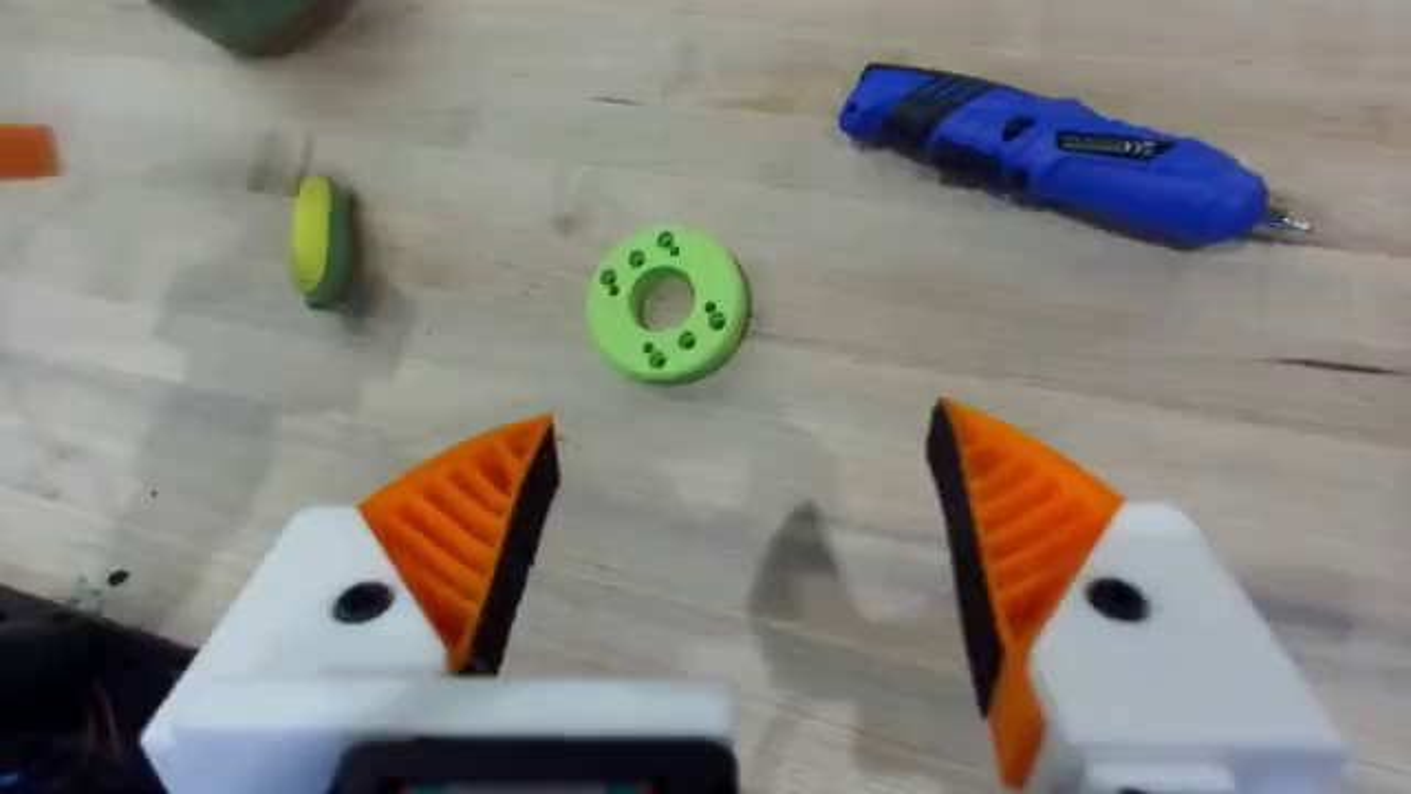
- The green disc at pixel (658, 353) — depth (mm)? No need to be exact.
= 438
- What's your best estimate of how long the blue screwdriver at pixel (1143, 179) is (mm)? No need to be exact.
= 232
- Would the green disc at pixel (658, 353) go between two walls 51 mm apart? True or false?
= false
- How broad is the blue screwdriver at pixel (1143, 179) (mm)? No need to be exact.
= 48
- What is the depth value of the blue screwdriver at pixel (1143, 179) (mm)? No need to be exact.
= 377
